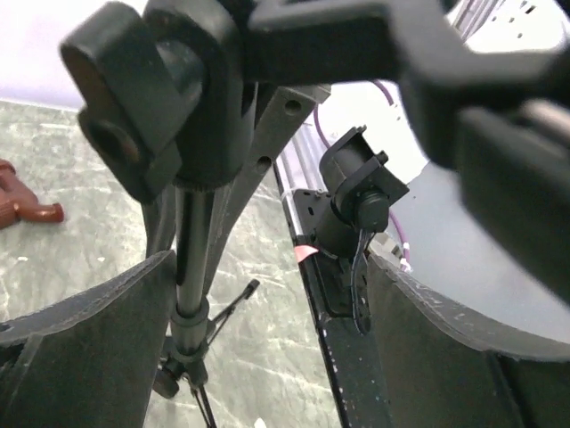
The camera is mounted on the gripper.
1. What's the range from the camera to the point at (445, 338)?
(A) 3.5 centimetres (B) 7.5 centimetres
(B)
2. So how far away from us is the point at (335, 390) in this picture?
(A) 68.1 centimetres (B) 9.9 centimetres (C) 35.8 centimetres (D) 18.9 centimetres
(C)
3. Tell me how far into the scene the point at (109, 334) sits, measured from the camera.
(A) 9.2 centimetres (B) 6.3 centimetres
(A)
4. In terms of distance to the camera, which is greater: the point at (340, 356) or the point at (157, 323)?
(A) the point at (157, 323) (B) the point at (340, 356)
(B)
